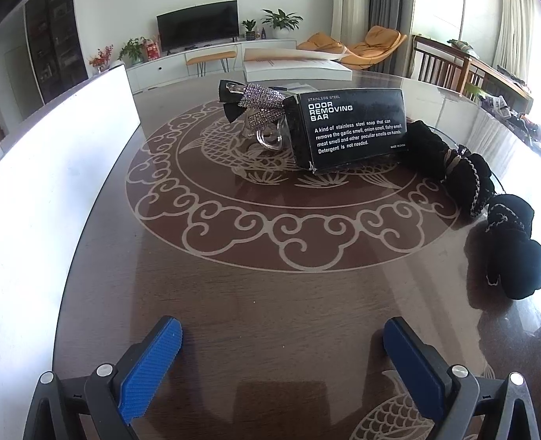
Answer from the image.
Query: Find the difference in distance from the camera, pixel x=186, y=71 versus pixel x=207, y=161.
Result: 2052 mm farther.
Query: Find the difference in distance from the camera, pixel x=114, y=101 versus pixel x=336, y=122.
Result: 62 mm farther.
Query: Find the difference in distance from the camera, pixel x=257, y=307 versus pixel x=379, y=392.
Result: 35 mm farther.
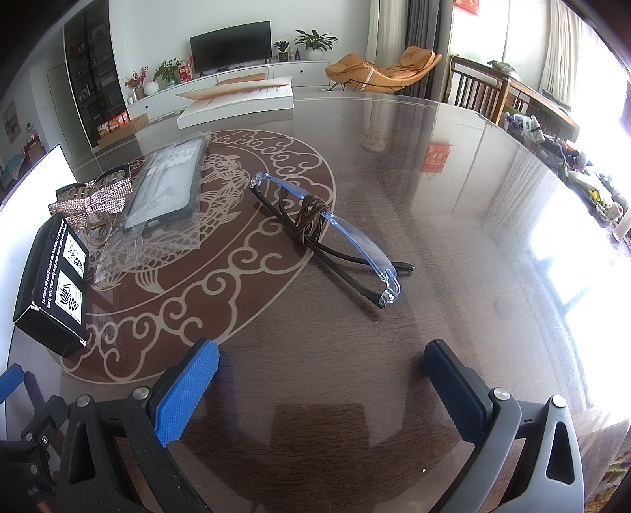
Query: Find the difference in distance from the camera, pixel x=436, y=177 versus pixel x=178, y=337.
Result: 96 mm farther.
Query: Find the difference in distance from the camera, pixel x=149, y=307 versus pixel x=315, y=479.
Result: 49 mm farther.
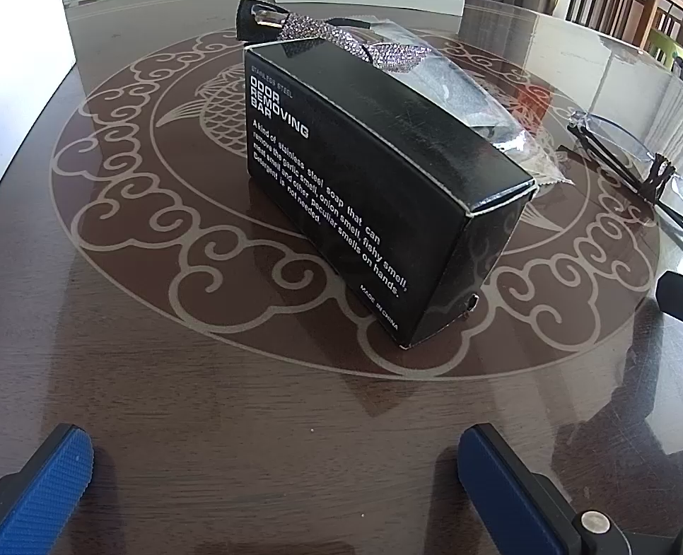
Query: Find the difference in distance from the camera, pixel x=573, y=310 versus pixel x=423, y=237.
Result: 52 mm farther.
Query: Find the difference in distance from the camera, pixel x=580, y=29 versus pixel x=83, y=240.
Result: 392 mm farther.
